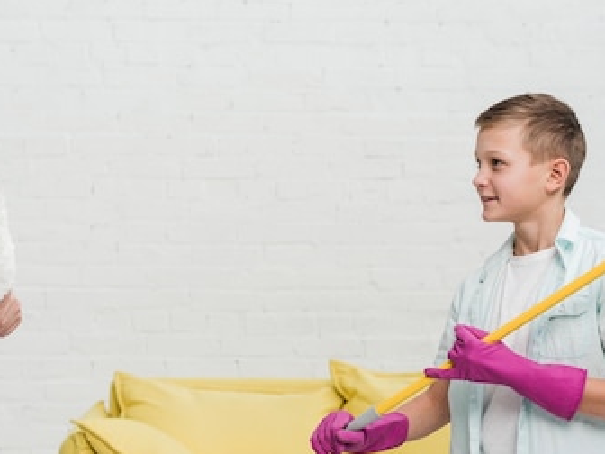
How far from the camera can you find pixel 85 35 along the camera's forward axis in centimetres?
469

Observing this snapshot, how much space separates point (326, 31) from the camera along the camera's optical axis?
4.76 meters

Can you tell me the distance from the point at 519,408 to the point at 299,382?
2139 millimetres

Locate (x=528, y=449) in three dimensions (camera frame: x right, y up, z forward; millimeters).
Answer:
(363, -358, 2184)

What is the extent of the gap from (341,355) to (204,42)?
1201mm

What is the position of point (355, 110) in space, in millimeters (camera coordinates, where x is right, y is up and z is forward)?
(186, 408, 4776)

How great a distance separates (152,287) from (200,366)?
329 millimetres

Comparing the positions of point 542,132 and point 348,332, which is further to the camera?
point 348,332

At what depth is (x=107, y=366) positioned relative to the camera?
470cm

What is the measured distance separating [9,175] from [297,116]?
103 cm

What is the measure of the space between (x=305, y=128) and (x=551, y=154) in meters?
2.56

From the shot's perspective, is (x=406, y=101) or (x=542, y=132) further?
(x=406, y=101)

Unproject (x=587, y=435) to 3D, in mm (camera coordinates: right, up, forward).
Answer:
(457, -334, 2183)

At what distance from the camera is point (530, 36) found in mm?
4821

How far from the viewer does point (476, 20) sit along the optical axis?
4.80 metres

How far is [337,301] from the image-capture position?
475cm

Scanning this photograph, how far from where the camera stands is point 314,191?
4.75 meters

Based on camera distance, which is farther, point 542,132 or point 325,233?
point 325,233

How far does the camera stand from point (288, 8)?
4.75 meters

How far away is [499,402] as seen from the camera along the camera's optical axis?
7.35 ft

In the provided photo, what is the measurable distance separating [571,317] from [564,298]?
0.10m
